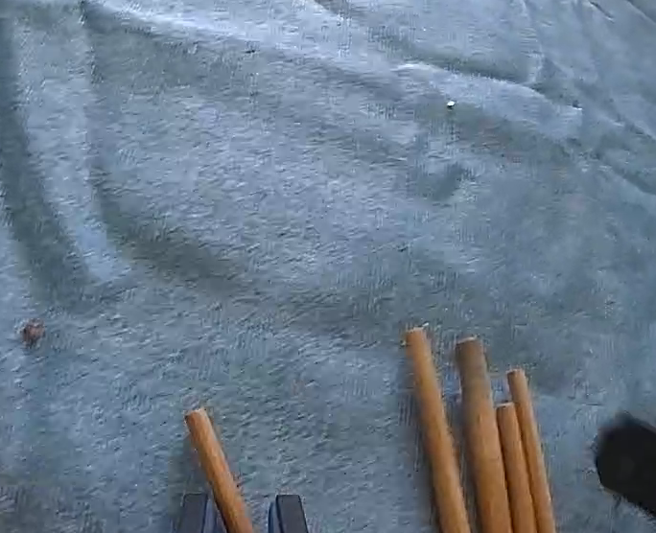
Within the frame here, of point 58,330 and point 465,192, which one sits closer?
point 58,330

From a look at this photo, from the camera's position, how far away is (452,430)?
0.148 m

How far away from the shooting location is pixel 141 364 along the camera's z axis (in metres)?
0.129

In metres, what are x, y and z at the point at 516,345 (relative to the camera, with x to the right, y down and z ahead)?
(0.056, 0.022, 0.166)

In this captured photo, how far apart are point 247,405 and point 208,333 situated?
2.0cm

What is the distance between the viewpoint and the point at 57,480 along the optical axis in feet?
0.365

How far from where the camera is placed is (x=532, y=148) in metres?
0.208

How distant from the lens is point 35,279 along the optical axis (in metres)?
0.130

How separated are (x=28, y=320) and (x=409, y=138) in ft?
0.417

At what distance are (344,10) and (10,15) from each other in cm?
11.9

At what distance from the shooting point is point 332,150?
6.91 inches

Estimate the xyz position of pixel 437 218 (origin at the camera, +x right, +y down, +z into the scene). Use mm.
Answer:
(33, -15, 177)

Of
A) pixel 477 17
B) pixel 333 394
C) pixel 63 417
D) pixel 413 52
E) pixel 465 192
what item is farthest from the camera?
pixel 477 17

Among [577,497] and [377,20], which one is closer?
[577,497]

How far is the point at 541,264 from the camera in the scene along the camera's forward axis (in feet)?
0.603

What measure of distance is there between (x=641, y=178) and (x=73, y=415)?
23.2 cm

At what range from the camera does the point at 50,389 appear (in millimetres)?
120

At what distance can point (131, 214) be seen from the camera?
0.146 metres

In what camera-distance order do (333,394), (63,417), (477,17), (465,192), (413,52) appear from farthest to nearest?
1. (477,17)
2. (413,52)
3. (465,192)
4. (333,394)
5. (63,417)

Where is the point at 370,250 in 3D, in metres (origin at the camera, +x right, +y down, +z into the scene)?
(0.012, -0.004, 0.163)

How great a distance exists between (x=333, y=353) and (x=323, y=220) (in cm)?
3.8

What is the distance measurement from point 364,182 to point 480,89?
7.5 centimetres
